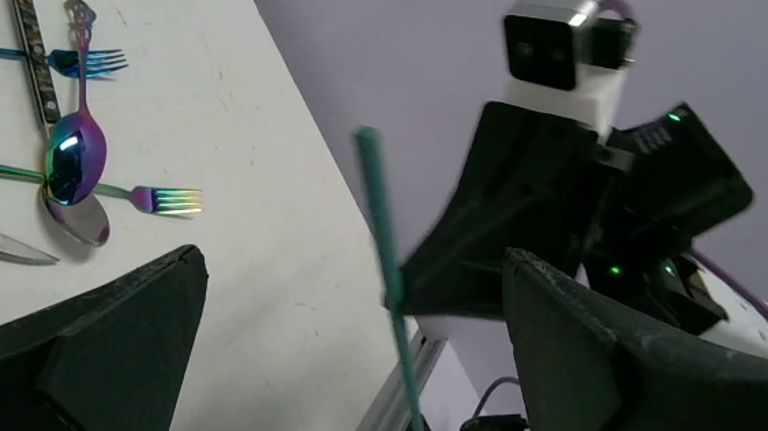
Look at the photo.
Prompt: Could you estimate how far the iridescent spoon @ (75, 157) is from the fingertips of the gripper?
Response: 11.9 in from the fingertips.

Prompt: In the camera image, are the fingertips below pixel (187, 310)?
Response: No.

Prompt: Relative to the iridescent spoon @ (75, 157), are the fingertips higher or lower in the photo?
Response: The fingertips are lower in the photo.

